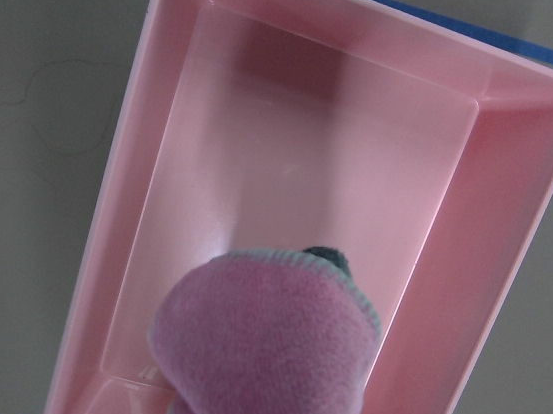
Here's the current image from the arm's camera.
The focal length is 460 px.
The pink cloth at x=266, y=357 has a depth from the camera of 16.9 cm.
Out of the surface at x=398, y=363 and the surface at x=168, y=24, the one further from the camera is the surface at x=398, y=363.
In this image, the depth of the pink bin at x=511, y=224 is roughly 29.0 cm.
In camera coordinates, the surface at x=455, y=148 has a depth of 35.9 cm.
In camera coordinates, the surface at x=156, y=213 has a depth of 35.0 cm.
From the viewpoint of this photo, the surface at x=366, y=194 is 36.1 cm away.
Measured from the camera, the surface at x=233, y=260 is 19.9 cm away.
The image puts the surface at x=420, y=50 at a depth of 28.4 cm.
